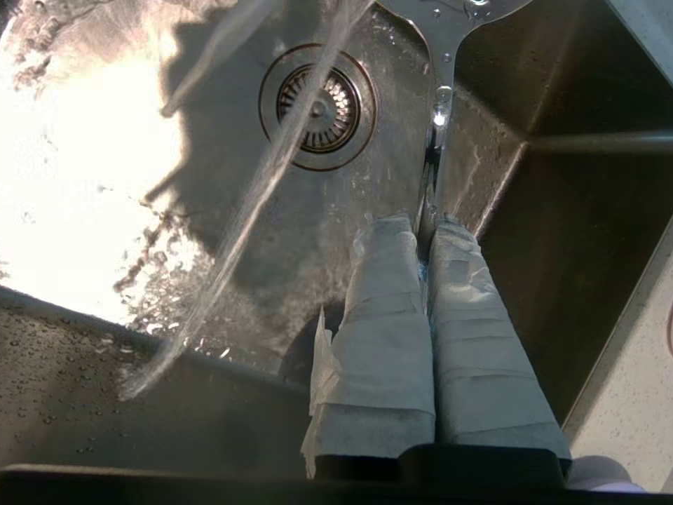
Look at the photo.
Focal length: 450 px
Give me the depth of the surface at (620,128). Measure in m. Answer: 0.399 meters
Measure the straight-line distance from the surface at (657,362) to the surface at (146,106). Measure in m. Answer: 0.492 meters
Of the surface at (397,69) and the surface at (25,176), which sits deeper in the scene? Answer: the surface at (397,69)
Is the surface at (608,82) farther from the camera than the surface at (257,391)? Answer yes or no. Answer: no
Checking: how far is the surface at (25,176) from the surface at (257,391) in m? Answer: 0.279 meters
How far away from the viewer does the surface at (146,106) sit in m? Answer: 0.395 meters
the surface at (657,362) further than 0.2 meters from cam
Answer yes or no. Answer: yes
